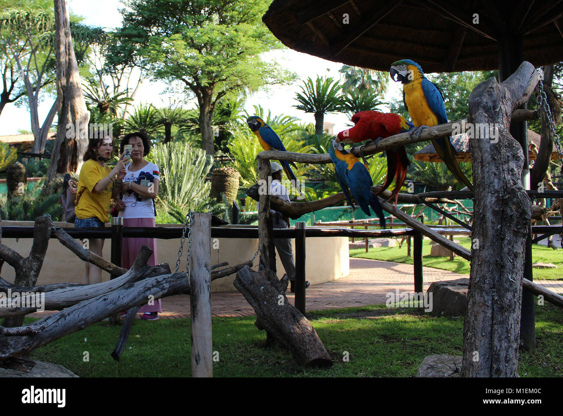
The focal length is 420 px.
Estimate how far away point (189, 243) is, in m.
2.391
